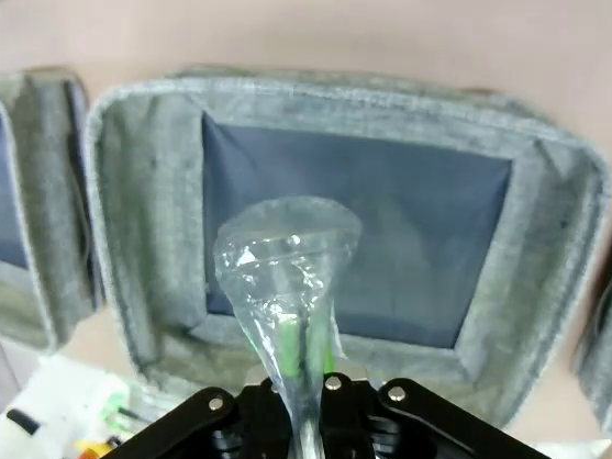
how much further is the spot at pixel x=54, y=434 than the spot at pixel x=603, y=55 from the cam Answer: The camera's distance to the spot at pixel x=54, y=434 is greater than its distance to the spot at pixel x=603, y=55 by 23.7 centimeters.
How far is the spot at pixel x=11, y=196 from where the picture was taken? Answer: Seen from the camera, the spot at pixel x=11, y=196 lies at a depth of 31.3 centimeters.
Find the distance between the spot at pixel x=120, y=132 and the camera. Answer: The range from the camera to the spot at pixel x=120, y=132 is 20.9 centimeters.
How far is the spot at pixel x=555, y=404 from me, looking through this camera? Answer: Seen from the camera, the spot at pixel x=555, y=404 lies at a depth of 31.3 centimeters.
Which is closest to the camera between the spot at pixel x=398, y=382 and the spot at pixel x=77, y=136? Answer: Between the spot at pixel x=398, y=382 and the spot at pixel x=77, y=136, the one closer to the camera is the spot at pixel x=398, y=382.
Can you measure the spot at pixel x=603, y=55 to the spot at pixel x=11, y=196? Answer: The real-world distance between the spot at pixel x=603, y=55 and the spot at pixel x=11, y=196 is approximately 50.7 centimeters.
